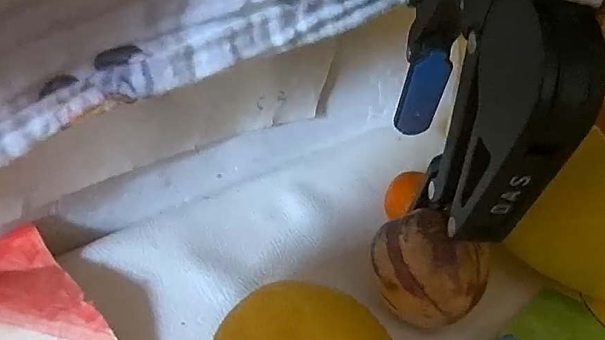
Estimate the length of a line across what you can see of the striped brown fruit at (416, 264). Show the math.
Physical size: about 4.9 cm
Edge pixels: (375, 235), (476, 305)
Size in the image = sqrt((476 - 375)^2 + (305 - 235)^2) = 123 px
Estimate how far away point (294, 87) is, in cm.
24.1
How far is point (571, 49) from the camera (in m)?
0.10
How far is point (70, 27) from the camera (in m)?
0.13
